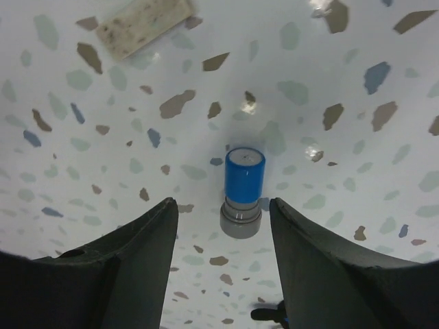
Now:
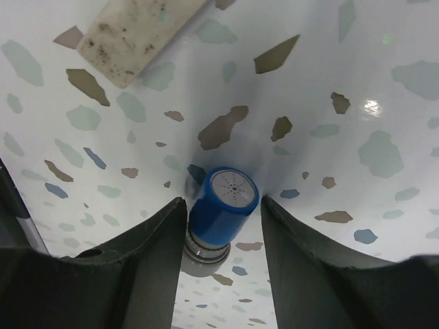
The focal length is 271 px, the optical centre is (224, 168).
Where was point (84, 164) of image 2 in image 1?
[66, 117]
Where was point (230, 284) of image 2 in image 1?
hidden
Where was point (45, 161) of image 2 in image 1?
[33, 110]
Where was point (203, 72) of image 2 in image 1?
[171, 63]
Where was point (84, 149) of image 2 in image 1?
[71, 104]
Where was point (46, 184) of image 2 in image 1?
[25, 131]
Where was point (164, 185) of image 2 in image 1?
[127, 143]
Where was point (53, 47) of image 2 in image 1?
[73, 26]
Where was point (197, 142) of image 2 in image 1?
[158, 112]
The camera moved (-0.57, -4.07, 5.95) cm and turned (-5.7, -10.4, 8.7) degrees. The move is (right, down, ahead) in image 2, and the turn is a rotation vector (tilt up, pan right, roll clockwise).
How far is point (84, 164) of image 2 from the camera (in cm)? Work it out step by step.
In image 1: (66, 117)
Lens distortion: small
With the camera's turn undone = (66, 117) rotated by (5.7, 10.4, -8.7) degrees = (117, 114)
Disparity in y = 114 − 164 = -50 px
Pixels from centre = 114 − 168 = -54 px
Depth = (focal length × move down − pixels from centre × move ahead) / disparity = (271 × (-4.07) − (-54) × 5.95) / (-50) = (-1102.97 − (-321.3)) / (-50) = -781.67 / (-50) = 15.6 cm
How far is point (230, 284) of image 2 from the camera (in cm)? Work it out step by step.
In image 1: hidden, so can't triangulate
Estimated depth ≈ 23.6 cm
